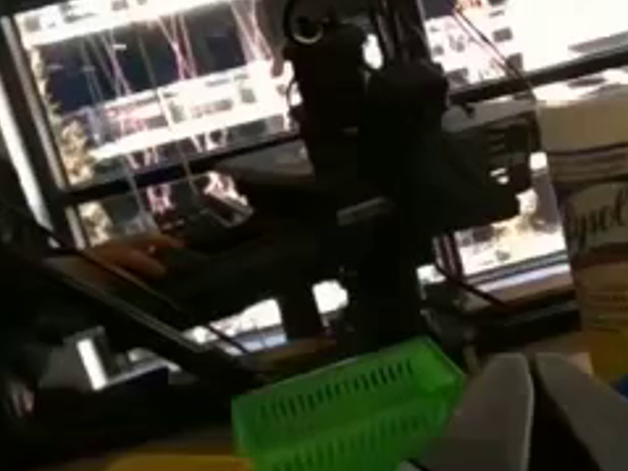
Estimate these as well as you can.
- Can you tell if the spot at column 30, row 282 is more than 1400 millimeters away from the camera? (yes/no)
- No
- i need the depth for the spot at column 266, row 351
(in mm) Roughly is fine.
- 905 millimeters
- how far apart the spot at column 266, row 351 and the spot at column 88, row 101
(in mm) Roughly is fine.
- 2771 millimeters
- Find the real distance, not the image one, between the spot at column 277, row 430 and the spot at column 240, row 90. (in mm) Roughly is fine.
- 2866 millimeters
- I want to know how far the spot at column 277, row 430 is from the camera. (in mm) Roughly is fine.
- 627 millimeters
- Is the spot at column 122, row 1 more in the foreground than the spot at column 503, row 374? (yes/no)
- No
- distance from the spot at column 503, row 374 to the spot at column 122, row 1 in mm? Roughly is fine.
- 3473 millimeters
